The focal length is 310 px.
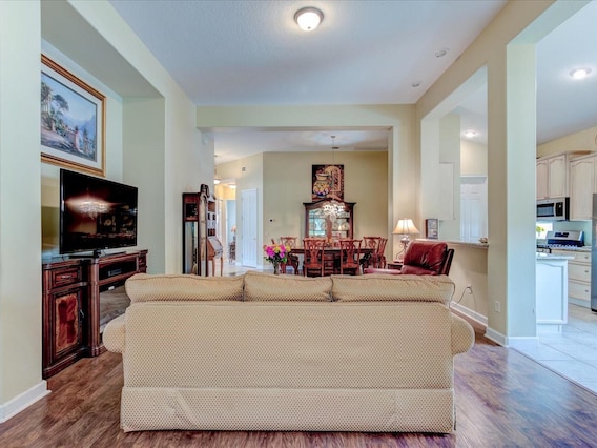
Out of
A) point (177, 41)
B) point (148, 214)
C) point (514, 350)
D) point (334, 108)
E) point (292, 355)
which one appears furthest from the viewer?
point (334, 108)

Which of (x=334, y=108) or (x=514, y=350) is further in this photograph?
(x=334, y=108)

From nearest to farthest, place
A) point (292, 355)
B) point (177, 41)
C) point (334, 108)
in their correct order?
point (292, 355) < point (177, 41) < point (334, 108)

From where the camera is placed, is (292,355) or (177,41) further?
(177,41)

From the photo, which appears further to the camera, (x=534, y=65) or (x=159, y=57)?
(x=159, y=57)

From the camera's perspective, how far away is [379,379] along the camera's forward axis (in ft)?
5.60

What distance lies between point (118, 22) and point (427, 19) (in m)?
3.06

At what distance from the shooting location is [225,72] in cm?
418

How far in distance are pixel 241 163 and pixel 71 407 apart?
25.6 feet

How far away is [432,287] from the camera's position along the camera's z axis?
5.86 feet

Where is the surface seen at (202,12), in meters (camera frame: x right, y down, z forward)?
(-0.93, -2.06, 3.00)

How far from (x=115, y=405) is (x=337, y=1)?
3694 millimetres

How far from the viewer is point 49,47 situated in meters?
2.90

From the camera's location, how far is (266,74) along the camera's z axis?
13.9 ft

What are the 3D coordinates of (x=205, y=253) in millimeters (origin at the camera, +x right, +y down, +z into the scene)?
(-1457, 469, 4840)

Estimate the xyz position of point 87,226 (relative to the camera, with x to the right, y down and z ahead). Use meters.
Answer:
(-1.91, 0.02, 2.80)

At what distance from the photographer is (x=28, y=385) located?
2.05 metres

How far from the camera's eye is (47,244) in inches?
113

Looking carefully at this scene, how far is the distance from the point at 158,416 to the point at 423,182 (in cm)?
471

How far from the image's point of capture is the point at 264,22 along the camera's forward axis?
10.4 ft

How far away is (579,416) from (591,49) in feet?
12.5

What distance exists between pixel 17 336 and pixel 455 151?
6050mm

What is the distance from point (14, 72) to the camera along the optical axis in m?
1.96
